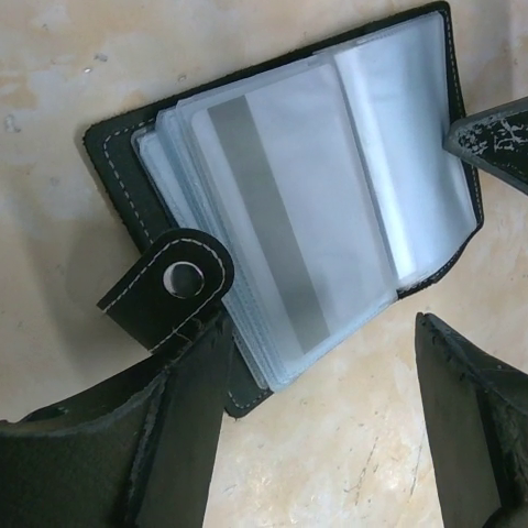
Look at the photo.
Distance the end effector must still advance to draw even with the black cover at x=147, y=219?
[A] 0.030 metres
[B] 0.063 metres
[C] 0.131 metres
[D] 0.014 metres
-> D
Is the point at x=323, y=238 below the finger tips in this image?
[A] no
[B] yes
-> A
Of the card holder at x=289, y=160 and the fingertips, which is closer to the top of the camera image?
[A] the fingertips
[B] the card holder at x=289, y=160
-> B
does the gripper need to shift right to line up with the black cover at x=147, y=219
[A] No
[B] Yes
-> A
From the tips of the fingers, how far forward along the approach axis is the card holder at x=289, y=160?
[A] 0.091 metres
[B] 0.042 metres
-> B
